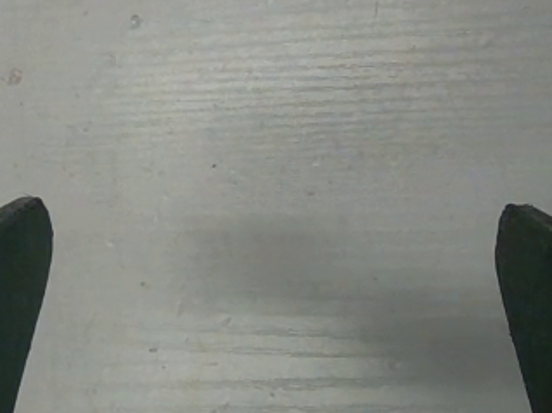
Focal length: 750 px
Compute the depth of the spot at pixel (x=47, y=187) in camera coordinates. Answer in a sentence.
Answer:
The spot at pixel (x=47, y=187) appears at a camera distance of 22.6 centimetres.
Is the spot at pixel (x=198, y=410) more distant from the camera than 9 centimetres?
Answer:
Yes
How far would I have to move to get from the spot at pixel (x=47, y=187) to the spot at pixel (x=198, y=410) in a straight line? Answer in a sentence.
Answer:
Measured point to point, the spot at pixel (x=47, y=187) and the spot at pixel (x=198, y=410) are 7.8 centimetres apart.
Not the pixel distance, the real one: how far is the spot at pixel (x=227, y=37) from the spot at pixel (x=383, y=218)? Answer in a sentence.
Answer:
Going straight from the spot at pixel (x=227, y=37) to the spot at pixel (x=383, y=218) covers 6.6 centimetres.
distance camera the spot at pixel (x=353, y=85)
Answer in a sentence.
Answer:
Looking through the camera, the spot at pixel (x=353, y=85) is about 19.8 centimetres away.
Distance of the spot at pixel (x=66, y=203) from the lens? Answer in a sentence.
Answer:
The distance between the lens and the spot at pixel (x=66, y=203) is 22.5 centimetres.
